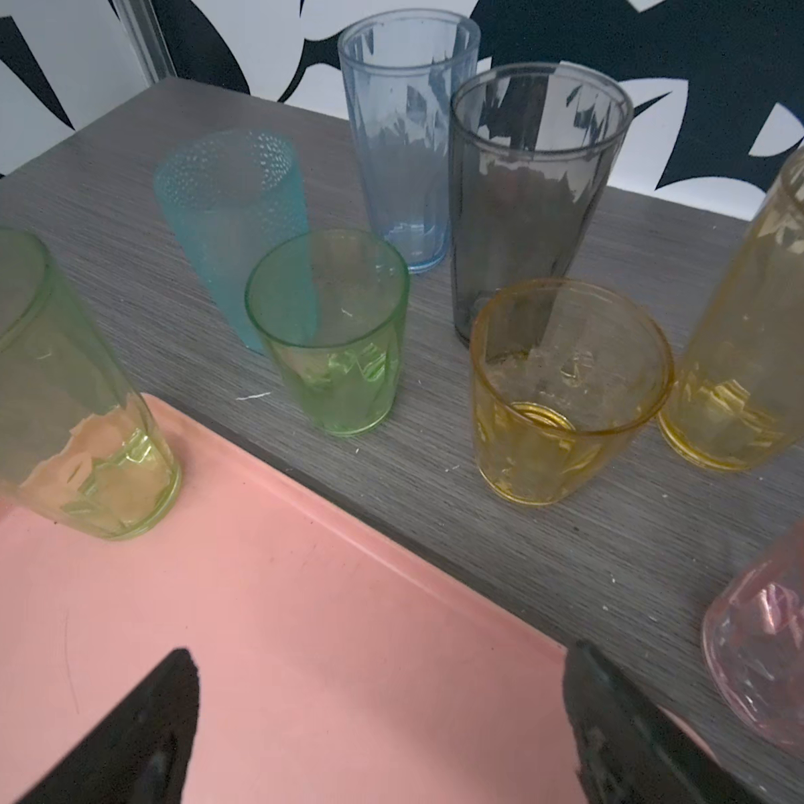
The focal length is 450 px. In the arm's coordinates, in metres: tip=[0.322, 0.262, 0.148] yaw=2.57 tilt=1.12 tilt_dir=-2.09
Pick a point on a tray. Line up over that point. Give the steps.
Tray: at (380, 688)
Spot straight below the gripper: (406, 719)
Gap right in the picture ≈ -0.011 m
Gap up in the picture ≈ 0.012 m
Picture right, in the arm's axes = (cos(yaw), sin(yaw)) = (cos(2.57), sin(2.57)) = (-0.841, 0.541)
Picture up, in the arm's axes = (-sin(yaw), cos(yaw)) = (-0.541, -0.841)
Move = gap right × picture right + gap up × picture up = -0.011 × (-0.841, 0.541) + 0.012 × (-0.541, -0.841) = (0.003, -0.016) m
New position = tip + move = (0.322, 0.262) + (0.003, -0.016) = (0.325, 0.246) m
Length of the move = √(0.003² + (-0.016)²) = 0.016 m
Lined up before the move (within 0.02 m)? 0.016 < 0.02, so yes
